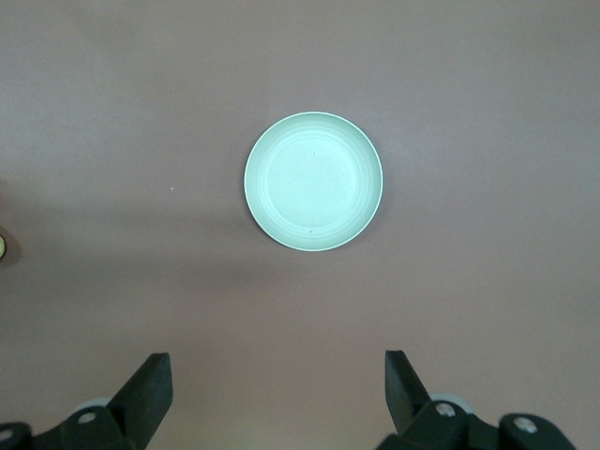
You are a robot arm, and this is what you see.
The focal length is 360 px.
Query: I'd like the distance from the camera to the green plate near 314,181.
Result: 61.0 cm.
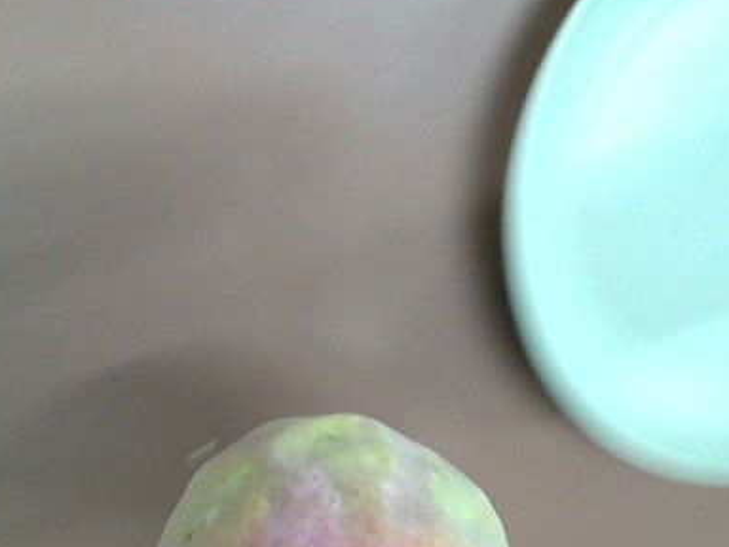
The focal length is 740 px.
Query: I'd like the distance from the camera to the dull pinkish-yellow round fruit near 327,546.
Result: 12.2 cm.
